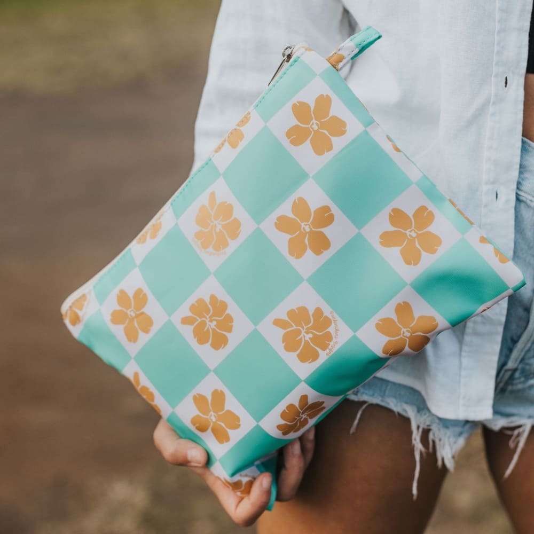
[INFO] the zipper pouch at (285, 273) width (real): 241 millimetres
[INFO] the zipper slider real-world length: 34 millimetres
[INFO] camera range to the zipper pouch at (285, 273): 686 millimetres
[INFO] depth at the zipper slider: 699 millimetres
